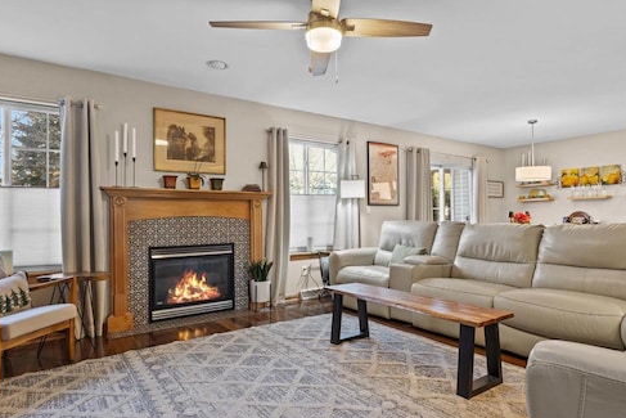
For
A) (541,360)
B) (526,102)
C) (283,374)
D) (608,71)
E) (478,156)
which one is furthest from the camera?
(478,156)

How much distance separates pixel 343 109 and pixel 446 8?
258 centimetres

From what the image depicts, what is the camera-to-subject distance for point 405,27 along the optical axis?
2.34 m

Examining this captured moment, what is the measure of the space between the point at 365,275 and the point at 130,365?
2.47 metres

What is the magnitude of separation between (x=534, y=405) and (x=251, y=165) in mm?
4154

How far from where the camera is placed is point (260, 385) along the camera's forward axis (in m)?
2.47

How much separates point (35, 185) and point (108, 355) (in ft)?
5.80

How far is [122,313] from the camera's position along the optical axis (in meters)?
3.87

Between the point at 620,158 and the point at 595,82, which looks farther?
the point at 620,158

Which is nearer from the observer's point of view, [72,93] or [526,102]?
[72,93]

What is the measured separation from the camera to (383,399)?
2.22 meters

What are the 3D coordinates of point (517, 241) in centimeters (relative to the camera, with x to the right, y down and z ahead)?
(199, 31, 357)

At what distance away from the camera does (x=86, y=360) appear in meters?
3.02

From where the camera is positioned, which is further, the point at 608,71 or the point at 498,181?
the point at 498,181

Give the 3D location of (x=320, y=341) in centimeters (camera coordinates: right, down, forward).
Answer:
(8, 116, 331)

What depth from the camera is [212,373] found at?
106 inches

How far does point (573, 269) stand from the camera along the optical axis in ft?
10.2

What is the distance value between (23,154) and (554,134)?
24.2ft

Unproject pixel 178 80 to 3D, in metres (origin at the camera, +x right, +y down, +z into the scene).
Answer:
(-1.38, -1.33, 4.14)

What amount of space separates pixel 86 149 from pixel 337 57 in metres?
2.46

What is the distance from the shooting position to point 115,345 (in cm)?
342

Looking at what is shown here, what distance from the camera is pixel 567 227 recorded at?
10.9ft

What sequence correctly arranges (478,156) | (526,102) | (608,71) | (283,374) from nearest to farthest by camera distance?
(283,374) → (608,71) → (526,102) → (478,156)
